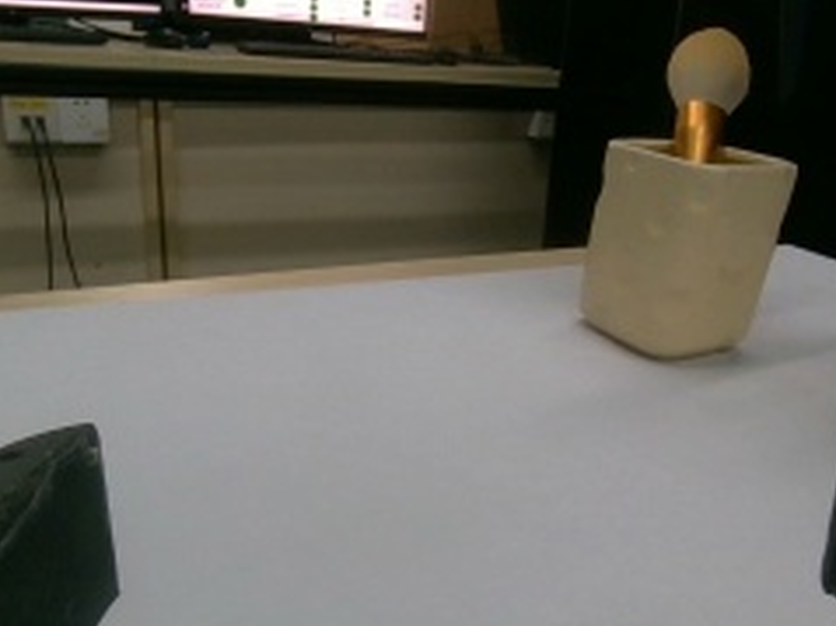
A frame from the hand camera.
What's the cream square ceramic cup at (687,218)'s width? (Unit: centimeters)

Approximately 9.8 cm

